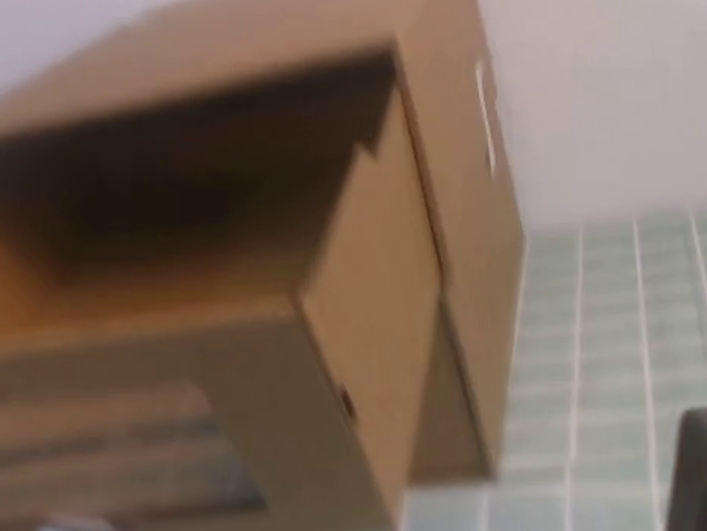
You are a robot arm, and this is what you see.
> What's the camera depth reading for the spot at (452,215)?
521 millimetres
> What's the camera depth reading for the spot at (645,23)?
713 millimetres
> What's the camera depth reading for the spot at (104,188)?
651 millimetres
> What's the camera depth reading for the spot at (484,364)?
566 millimetres
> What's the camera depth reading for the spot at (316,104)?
585 millimetres
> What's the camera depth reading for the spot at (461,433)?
550 millimetres
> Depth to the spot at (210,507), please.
371 millimetres
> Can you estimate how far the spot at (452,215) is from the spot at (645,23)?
300 millimetres
